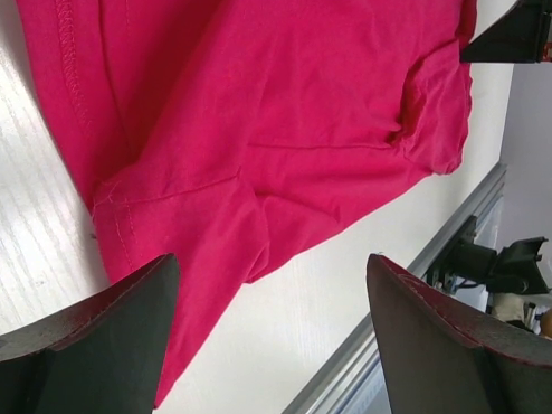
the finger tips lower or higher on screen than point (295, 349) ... Higher.
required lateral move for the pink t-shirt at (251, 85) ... Left.
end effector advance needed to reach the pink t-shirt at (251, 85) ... 13cm.
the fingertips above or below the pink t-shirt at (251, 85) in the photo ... Below.
